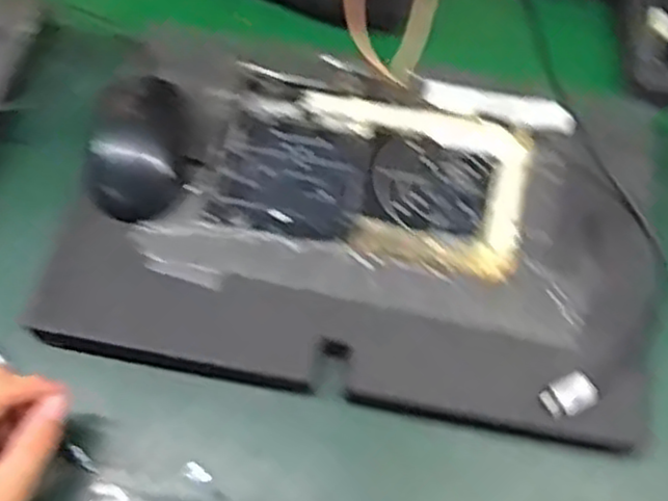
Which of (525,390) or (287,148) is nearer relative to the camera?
(525,390)

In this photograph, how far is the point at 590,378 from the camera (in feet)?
1.490

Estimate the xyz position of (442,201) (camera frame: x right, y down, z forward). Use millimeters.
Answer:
(74, -34, 520)

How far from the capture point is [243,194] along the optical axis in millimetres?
517

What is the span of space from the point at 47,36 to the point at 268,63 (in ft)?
0.559

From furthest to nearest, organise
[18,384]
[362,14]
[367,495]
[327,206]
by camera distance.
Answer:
[362,14]
[327,206]
[367,495]
[18,384]

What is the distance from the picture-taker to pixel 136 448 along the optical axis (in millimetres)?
461

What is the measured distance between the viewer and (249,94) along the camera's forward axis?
1.828ft

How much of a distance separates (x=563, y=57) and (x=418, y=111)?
0.137m

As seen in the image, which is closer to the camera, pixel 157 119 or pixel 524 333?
pixel 524 333

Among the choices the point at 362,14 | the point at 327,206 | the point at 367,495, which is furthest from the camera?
the point at 362,14

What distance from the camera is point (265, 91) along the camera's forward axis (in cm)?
55.9

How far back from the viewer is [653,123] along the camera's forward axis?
1.872 feet

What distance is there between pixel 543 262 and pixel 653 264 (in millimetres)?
73

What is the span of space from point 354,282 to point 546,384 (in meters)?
0.132

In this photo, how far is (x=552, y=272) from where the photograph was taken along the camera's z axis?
0.493 metres

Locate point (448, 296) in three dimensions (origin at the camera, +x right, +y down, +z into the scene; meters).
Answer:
(0.072, 0.029, 0.480)

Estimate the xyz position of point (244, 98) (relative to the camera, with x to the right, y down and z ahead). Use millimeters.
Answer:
(-65, -111, 555)

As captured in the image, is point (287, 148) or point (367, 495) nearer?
point (367, 495)

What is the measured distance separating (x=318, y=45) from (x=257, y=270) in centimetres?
20.6

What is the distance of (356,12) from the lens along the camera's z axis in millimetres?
571

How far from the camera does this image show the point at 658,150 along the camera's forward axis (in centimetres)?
55.4

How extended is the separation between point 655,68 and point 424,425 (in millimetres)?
348
